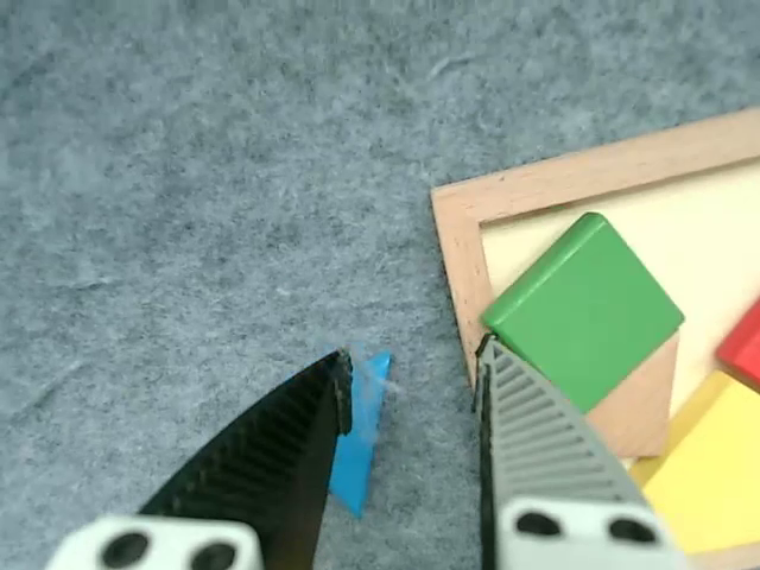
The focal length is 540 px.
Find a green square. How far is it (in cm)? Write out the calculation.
Location: (587, 314)
Edges: (535, 261), (637, 364)
Size in pixels = sqrt((637 - 535)^2 + (364 - 261)^2) = 145 px
Real size: about 3.5 cm
Distance = focal length * real size / size in pixels = 540 * 3.5 / 145 = 13.0 cm
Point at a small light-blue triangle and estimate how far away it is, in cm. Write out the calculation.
Location: (352, 463)
Edges: (345, 504), (371, 357)
Size in pixels = sqrt((371 - 345)^2 + (504 - 357)^2) = 149 px
Real size: about 4.0 cm
Distance = focal length * real size / size in pixels = 540 * 4.0 / 149 = 14.5 cm
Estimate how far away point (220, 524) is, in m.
0.078
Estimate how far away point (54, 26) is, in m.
0.124
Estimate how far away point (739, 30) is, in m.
0.119
